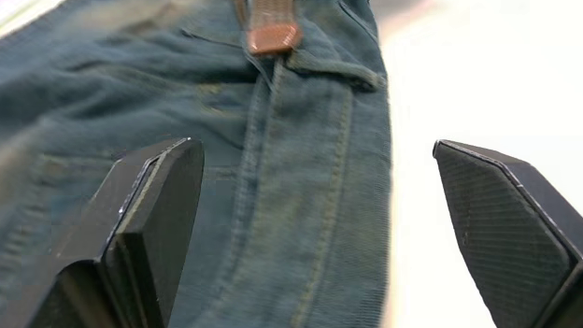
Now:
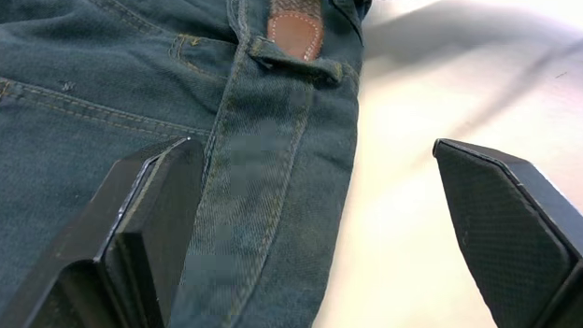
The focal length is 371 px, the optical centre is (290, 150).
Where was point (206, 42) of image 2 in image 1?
[226, 88]
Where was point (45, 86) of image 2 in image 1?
[89, 157]
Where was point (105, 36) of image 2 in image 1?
[133, 103]
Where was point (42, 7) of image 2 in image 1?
[76, 91]
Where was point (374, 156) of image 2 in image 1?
[410, 154]
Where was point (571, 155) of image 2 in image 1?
out of view
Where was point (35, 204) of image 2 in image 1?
hidden
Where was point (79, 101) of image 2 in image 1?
hidden
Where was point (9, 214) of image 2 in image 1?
hidden
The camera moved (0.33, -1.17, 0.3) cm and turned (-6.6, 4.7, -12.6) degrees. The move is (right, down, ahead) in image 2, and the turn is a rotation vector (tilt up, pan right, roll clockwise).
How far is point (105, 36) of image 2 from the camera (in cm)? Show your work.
Same point in image 1: (133, 103)
Lens distortion: small
With the camera's turn undone = (133, 103) rotated by (6.6, -4.7, 12.6) degrees = (111, 17)
Parallax in y = 17 - 36 = -19 px
Pixels from centre = 17 - 150 = -133 px
Depth = (focal length * move down - pixels from centre * move ahead) / parallax = (371 * (-1.17) - (-133) * 0.3) / (-19) = (-434.07 - (-39.9)) / (-19) = -394.17 / (-19) = 20.7 cm
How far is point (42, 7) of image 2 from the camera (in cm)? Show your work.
Same point in image 1: (76, 91)
Lens distortion: small
With the camera's turn undone = (76, 91) rotated by (6.6, -4.7, 12.6) degrees = (50, -11)
Parallax in y = -11 - 7 = -18 px
Pixels from centre = -11 - 150 = -161 px
Depth = (focal length * move down - pixels from centre * move ahead) / parallax = (371 * (-1.17) - (-161) * 0.3) / (-18) = (-434.07 - (-48.3)) / (-18) = -385.77 / (-18) = 21.4 cm
